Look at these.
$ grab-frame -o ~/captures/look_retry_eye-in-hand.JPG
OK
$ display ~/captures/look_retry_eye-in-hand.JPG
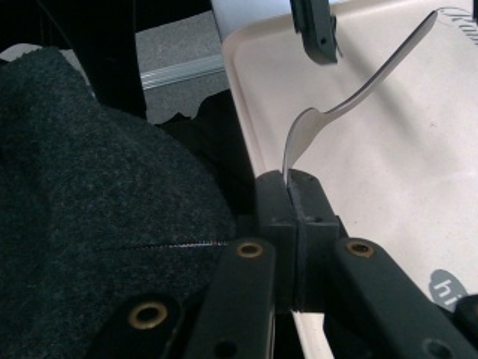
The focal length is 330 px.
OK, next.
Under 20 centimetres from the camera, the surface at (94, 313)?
Yes.
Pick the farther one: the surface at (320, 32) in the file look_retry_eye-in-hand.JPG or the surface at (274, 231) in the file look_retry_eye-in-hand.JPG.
The surface at (320, 32) in the file look_retry_eye-in-hand.JPG.
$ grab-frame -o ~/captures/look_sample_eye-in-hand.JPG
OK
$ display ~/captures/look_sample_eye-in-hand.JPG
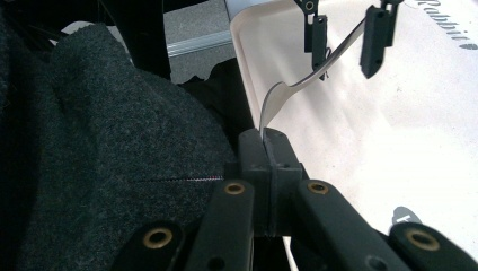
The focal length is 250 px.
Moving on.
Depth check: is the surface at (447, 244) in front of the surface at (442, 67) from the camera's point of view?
Yes.
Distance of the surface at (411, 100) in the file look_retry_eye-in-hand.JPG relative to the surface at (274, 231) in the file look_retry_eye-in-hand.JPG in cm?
21.2 centimetres.
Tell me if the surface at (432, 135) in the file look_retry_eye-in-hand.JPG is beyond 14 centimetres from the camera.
Yes.
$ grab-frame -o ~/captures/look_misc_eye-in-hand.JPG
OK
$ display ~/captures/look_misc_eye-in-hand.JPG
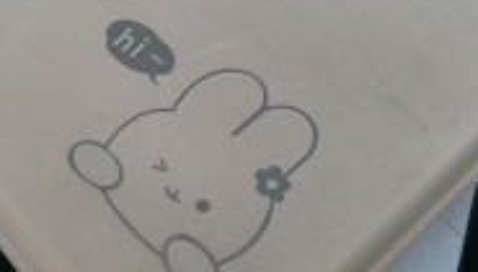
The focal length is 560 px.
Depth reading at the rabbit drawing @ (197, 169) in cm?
18.8 centimetres.
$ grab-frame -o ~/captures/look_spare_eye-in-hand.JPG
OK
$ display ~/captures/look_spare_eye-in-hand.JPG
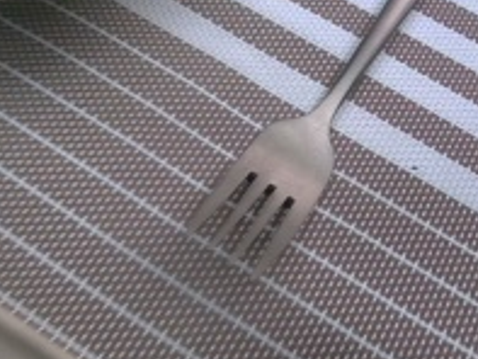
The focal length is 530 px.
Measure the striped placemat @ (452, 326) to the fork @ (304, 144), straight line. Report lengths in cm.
6.0 centimetres.
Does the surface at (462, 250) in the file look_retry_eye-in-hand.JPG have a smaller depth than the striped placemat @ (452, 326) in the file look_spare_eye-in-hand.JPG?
No.
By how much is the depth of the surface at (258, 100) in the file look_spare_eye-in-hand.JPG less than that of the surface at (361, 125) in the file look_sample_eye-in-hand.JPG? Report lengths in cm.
5.2 centimetres.
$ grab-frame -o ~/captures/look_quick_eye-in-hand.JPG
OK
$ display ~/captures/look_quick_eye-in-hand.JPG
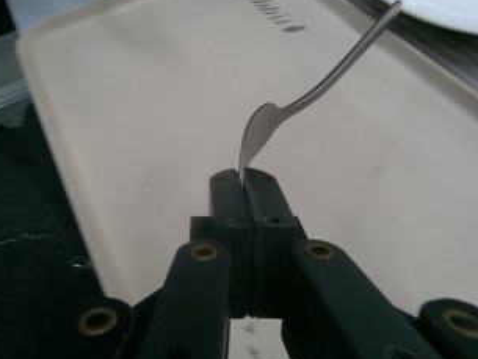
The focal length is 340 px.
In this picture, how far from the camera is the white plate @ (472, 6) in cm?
30.4 centimetres.
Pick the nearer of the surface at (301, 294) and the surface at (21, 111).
The surface at (301, 294).
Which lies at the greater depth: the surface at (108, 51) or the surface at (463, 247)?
The surface at (108, 51).
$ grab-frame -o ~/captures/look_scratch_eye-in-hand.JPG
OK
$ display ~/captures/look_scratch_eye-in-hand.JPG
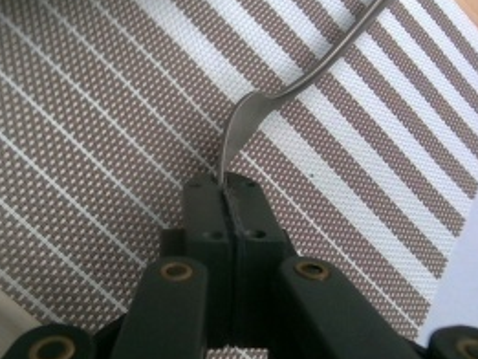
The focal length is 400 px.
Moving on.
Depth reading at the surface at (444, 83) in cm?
20.4 centimetres.
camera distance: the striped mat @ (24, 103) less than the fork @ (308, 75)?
Yes.
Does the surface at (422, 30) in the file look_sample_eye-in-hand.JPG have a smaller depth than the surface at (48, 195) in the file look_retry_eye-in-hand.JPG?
No.
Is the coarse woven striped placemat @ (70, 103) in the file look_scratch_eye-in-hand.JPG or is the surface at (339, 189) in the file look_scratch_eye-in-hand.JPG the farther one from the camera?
The surface at (339, 189) in the file look_scratch_eye-in-hand.JPG.
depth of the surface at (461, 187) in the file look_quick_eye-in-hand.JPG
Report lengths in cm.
21.6 centimetres.
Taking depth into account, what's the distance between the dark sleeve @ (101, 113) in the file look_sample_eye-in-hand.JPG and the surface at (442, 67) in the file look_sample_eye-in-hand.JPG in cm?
29.9 centimetres.
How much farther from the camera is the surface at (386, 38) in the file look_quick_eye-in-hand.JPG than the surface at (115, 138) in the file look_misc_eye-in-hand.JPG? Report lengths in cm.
8.7 centimetres.
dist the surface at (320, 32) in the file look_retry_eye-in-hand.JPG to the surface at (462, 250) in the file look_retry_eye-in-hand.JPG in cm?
14.4 centimetres.
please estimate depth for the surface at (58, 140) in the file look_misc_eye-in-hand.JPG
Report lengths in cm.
19.0 centimetres.
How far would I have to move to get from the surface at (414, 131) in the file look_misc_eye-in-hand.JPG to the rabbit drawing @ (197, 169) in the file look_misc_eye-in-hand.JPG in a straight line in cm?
7.3 centimetres.
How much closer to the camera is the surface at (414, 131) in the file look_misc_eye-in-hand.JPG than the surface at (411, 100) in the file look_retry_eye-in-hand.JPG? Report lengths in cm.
3.7 centimetres.
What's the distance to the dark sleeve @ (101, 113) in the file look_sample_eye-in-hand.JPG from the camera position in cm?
19.3 centimetres.
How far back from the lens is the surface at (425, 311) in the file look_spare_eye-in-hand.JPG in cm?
13.5 centimetres.
